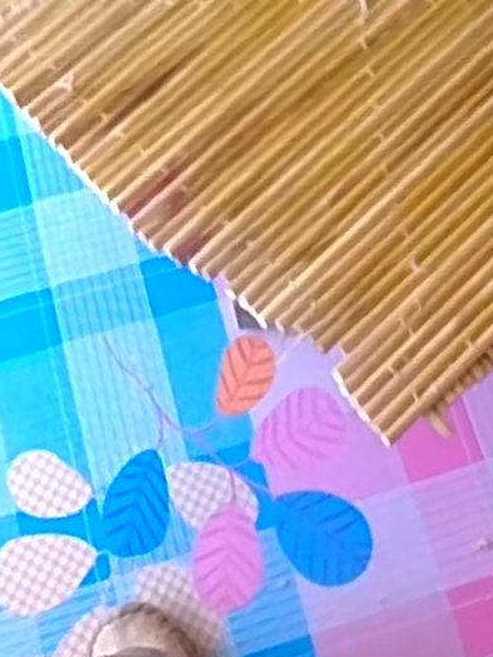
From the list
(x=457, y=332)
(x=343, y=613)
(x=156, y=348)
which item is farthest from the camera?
(x=156, y=348)

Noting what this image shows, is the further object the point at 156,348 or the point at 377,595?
the point at 156,348

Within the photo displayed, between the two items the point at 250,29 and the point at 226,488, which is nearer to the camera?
the point at 250,29

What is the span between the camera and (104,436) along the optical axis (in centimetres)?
85.0

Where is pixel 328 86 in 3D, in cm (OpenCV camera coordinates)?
(5.4, -15.8, 63.5)

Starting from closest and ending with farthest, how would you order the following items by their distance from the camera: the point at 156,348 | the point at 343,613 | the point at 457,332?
1. the point at 457,332
2. the point at 343,613
3. the point at 156,348

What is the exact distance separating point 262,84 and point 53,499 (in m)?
0.40

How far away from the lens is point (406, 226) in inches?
23.37

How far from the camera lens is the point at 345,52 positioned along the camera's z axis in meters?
0.64

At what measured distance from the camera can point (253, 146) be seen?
631 mm

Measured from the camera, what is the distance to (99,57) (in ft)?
2.18

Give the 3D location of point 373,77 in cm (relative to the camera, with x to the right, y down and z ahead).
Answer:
(8.4, -16.4, 63.2)

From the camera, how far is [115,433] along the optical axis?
85.1 cm

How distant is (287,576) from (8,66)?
43.7 cm

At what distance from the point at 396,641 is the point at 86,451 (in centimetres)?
30.4

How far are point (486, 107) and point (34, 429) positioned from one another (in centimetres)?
47.1

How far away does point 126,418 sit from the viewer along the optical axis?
2.804ft

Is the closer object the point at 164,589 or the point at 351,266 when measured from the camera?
the point at 351,266

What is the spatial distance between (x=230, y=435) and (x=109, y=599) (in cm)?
16.4

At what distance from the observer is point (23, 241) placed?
3.004 ft

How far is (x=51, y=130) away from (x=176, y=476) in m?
0.32

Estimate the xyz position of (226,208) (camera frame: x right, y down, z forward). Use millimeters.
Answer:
(-12, -75, 618)

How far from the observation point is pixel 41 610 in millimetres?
801
